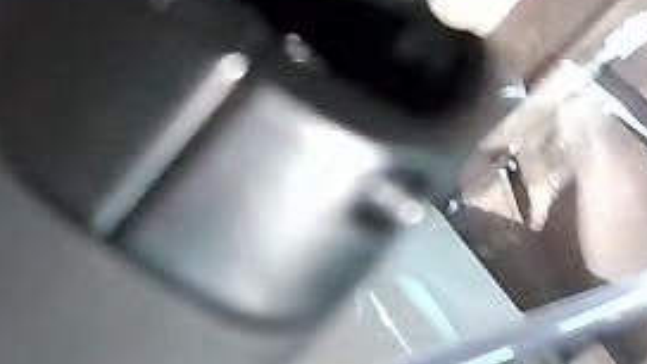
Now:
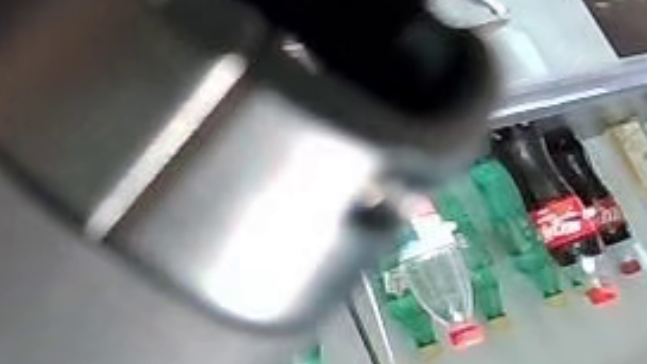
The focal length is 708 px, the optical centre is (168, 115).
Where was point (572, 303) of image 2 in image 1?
out of view
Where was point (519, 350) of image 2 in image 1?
out of view
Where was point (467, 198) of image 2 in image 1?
out of view
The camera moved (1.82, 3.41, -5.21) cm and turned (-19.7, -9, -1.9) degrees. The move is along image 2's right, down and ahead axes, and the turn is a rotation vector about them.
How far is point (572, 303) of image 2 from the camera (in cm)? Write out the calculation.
Same point in image 1: out of view, so can't triangulate
Estimated depth ≈ 100.9 cm
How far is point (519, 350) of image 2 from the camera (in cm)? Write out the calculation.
Same point in image 1: out of view, so can't triangulate
Estimated depth ≈ 95.0 cm
